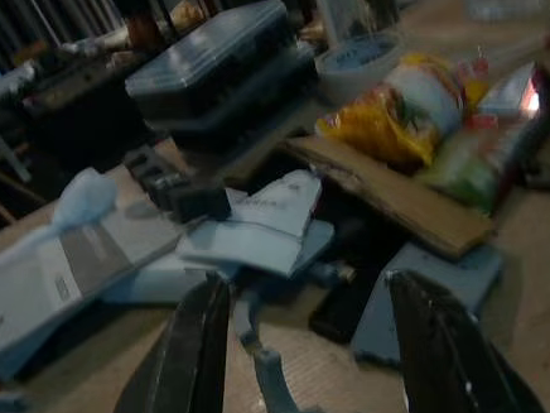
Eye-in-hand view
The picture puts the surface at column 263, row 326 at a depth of 302 mm.
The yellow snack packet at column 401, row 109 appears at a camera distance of 364 mm.
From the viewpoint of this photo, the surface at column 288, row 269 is 299 mm away.
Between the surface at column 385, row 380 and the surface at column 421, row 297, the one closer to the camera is the surface at column 421, row 297.
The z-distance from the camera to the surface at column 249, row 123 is 498 mm.
